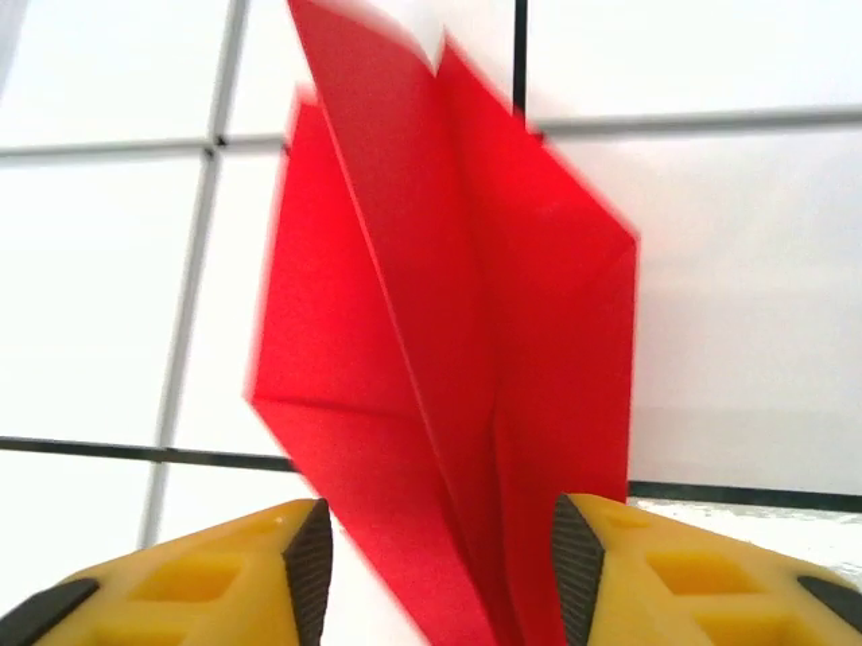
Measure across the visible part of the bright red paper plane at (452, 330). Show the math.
Actual size ≈ 10.5 cm
Endpoints: (262, 312), (631, 347)
Size in the image = sqrt((631 - 262)^2 + (347 - 312)^2) = 371 px
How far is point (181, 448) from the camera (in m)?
0.156
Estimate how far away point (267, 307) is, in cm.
16.0
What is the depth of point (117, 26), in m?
0.200
